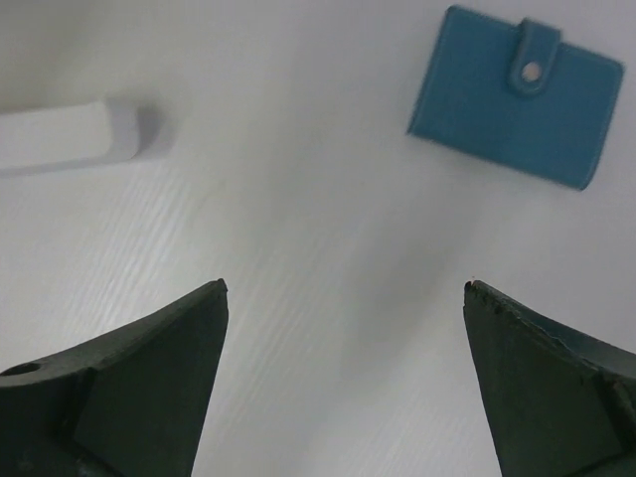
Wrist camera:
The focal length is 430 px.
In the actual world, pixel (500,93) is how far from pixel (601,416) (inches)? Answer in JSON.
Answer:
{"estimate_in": 8.0}
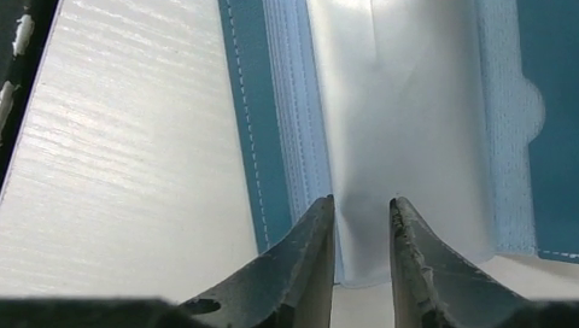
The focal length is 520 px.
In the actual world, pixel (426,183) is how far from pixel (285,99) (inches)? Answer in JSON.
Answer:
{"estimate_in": 2.1}
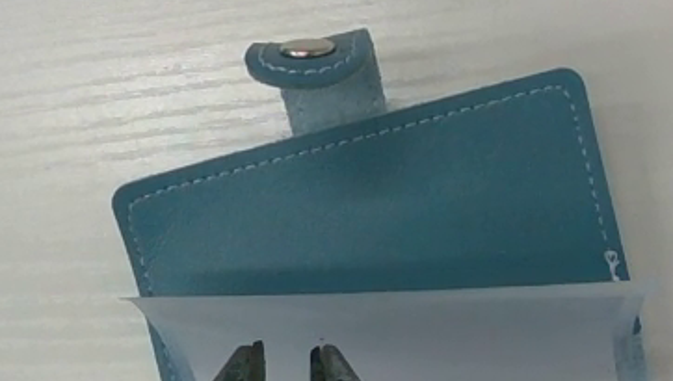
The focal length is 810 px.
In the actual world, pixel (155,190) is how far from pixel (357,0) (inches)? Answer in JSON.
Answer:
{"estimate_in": 2.6}
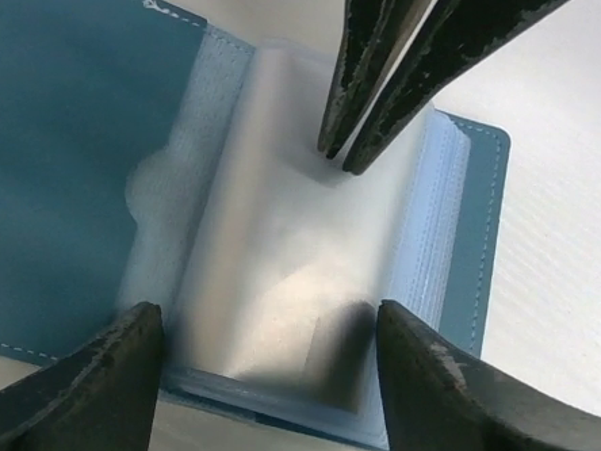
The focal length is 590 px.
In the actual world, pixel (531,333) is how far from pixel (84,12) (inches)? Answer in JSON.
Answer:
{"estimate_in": 6.4}
